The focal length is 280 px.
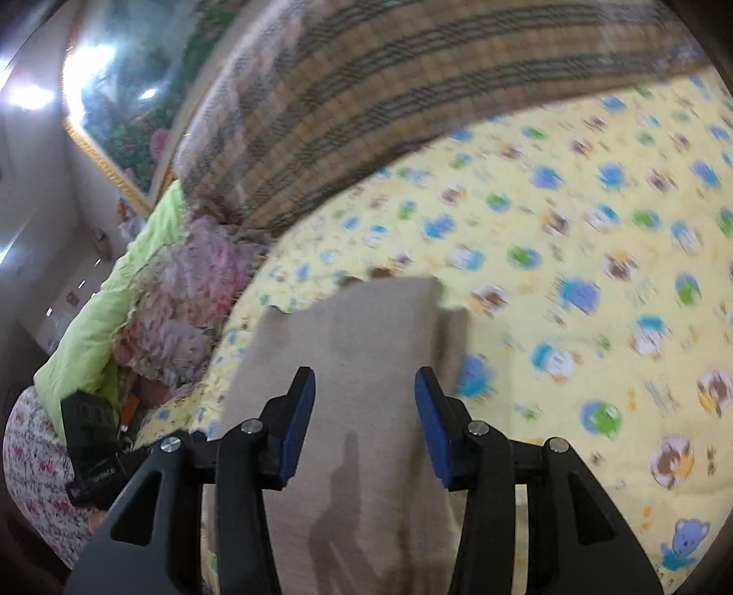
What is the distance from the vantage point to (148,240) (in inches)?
22.75

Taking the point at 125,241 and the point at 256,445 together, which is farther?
the point at 125,241

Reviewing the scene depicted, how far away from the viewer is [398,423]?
0.148m

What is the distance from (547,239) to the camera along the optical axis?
204mm

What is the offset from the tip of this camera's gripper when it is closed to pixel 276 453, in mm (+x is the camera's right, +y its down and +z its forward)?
(-26, 6, -61)

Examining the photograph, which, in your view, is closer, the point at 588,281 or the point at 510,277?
the point at 588,281

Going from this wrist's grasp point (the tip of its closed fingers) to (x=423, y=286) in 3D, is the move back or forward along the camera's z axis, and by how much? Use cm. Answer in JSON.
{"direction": "forward", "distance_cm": 7.4}

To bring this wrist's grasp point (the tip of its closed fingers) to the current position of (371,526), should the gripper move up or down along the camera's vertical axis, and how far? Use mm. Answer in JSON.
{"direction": "down", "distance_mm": 82}

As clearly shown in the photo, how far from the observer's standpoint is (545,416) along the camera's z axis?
139 mm

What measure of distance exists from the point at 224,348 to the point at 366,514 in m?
0.475

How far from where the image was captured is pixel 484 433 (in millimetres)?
71

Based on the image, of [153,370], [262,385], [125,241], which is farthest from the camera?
[125,241]

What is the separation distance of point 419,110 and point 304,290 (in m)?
0.311

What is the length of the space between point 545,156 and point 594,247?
129 millimetres

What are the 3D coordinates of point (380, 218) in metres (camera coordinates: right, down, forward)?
(0.021, -0.112, 0.360)

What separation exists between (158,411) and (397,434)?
58.0 cm

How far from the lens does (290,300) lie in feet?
1.375

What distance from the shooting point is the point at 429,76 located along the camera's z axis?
0.923 ft

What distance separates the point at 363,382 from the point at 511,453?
12.8cm

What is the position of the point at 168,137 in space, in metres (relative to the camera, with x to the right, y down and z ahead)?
(-0.708, -0.599, 0.702)

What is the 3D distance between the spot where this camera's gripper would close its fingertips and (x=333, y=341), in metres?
0.105

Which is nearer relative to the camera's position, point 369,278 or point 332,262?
point 369,278

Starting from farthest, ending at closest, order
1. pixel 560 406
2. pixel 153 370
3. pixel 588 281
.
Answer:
pixel 153 370
pixel 588 281
pixel 560 406

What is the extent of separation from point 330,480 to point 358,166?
43.8 cm

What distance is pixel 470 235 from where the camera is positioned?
0.257 m

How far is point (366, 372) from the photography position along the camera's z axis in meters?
0.187

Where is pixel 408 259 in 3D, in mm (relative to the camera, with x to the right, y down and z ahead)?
(47, -47, 297)
